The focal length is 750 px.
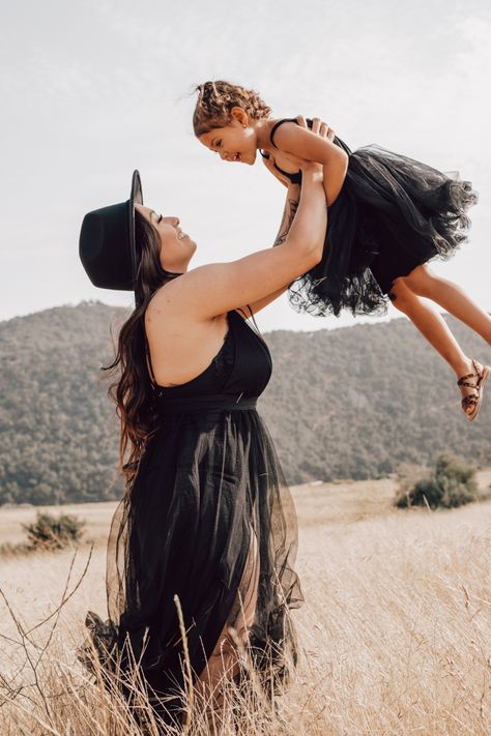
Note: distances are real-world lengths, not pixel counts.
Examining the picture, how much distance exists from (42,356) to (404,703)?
65.6m

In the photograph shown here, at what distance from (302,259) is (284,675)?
1.39m

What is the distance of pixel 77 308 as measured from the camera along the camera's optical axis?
7994 centimetres

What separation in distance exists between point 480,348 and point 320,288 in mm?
62343

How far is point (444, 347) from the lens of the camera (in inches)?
144

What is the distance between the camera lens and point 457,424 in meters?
51.9

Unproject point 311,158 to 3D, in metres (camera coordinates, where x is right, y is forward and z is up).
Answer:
(0.25, 2.82, 0.79)

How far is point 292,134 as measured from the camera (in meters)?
2.95

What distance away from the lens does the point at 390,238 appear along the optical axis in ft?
10.9

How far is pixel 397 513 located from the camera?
16297 mm

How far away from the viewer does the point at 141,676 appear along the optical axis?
2406mm

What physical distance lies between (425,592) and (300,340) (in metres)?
66.0

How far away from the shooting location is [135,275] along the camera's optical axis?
8.80ft

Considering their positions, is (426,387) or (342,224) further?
(426,387)

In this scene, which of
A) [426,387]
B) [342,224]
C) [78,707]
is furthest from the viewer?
[426,387]

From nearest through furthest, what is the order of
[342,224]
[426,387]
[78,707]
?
[78,707] → [342,224] → [426,387]

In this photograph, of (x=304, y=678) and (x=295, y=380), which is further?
(x=295, y=380)

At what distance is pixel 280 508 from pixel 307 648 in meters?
1.10

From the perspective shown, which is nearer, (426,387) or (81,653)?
(81,653)

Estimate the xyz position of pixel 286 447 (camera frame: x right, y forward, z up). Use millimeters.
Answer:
(2793, 51094, -5444)

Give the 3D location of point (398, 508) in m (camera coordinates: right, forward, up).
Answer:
(3.97, 19.44, -3.66)

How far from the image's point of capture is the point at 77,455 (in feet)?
161

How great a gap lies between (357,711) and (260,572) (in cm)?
55
